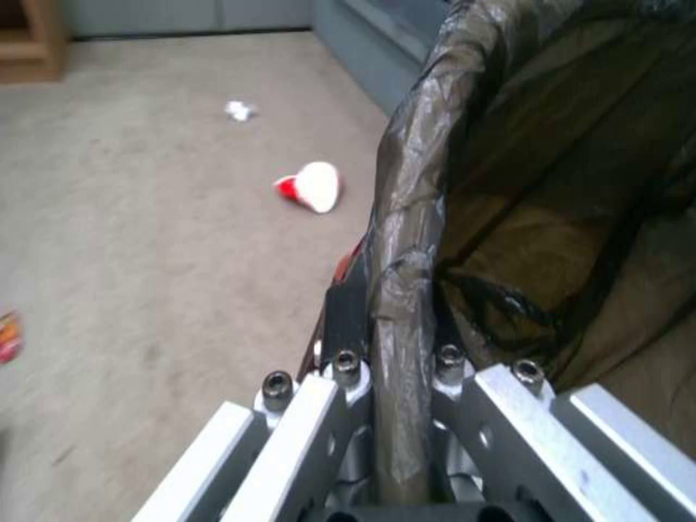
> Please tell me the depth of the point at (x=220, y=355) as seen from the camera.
53cm.
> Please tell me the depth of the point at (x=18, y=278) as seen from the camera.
59cm.
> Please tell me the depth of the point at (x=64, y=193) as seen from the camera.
75cm.
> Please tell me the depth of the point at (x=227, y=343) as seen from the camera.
54cm.
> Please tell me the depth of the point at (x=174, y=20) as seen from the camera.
137cm.
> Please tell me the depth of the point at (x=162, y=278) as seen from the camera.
61cm.
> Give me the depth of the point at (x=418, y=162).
12cm.
